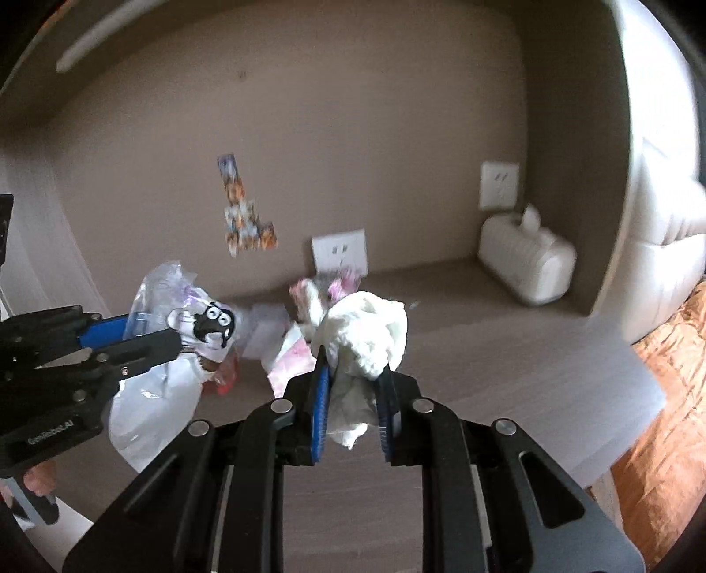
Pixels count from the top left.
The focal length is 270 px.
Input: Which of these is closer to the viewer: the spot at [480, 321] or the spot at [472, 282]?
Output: the spot at [480, 321]
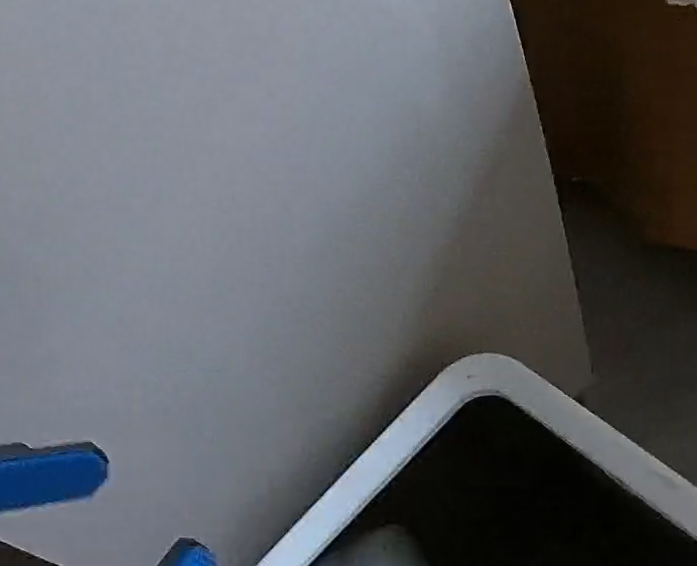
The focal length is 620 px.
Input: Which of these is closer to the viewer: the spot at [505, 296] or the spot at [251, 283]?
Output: the spot at [251, 283]
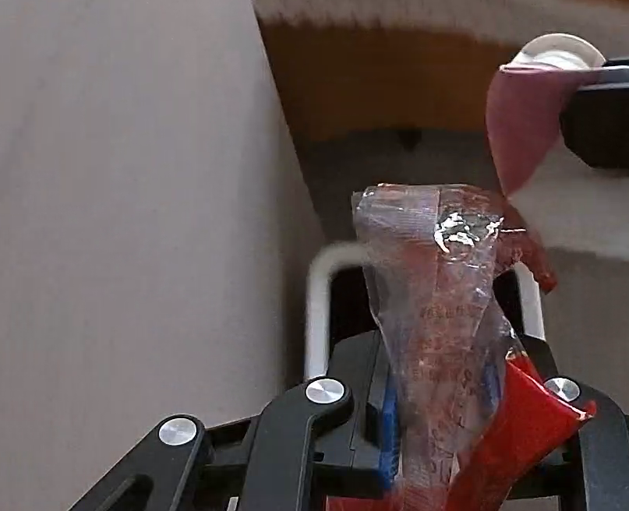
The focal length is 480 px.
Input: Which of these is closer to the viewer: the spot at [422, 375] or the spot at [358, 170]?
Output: the spot at [422, 375]
